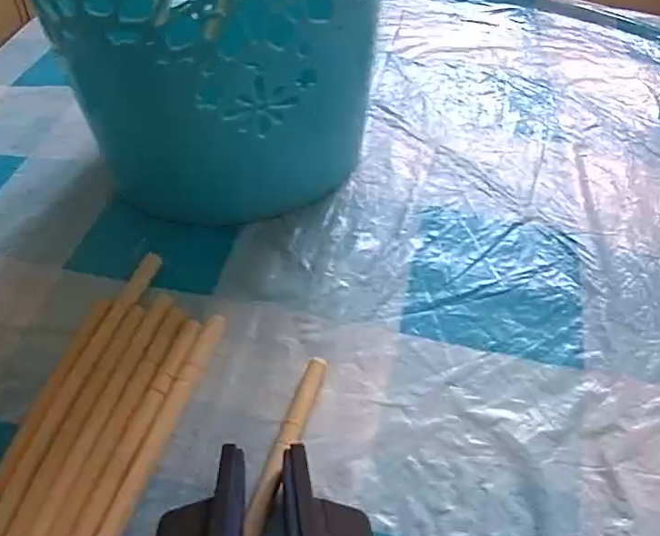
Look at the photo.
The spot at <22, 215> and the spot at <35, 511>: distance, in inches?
4.7 in
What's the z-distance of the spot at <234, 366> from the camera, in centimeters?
14.5 cm
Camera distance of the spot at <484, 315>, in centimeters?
15.7 cm
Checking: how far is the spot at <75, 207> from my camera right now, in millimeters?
190 mm
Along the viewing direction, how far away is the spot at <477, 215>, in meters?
0.186 m
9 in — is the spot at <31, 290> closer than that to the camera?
Yes
